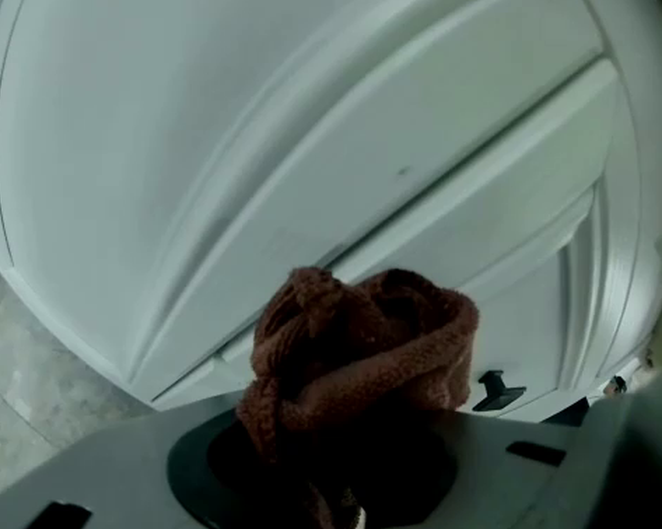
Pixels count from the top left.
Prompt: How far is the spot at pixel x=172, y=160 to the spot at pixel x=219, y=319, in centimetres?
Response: approximately 6.6 cm

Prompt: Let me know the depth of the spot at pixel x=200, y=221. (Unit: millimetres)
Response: approximately 61 mm

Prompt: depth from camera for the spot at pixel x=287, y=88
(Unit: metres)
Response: approximately 0.043 m

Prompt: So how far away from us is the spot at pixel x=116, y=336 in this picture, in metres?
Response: approximately 0.105 m

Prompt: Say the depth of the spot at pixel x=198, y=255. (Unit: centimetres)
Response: approximately 6.7 cm

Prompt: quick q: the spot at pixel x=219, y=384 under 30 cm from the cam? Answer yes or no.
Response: yes

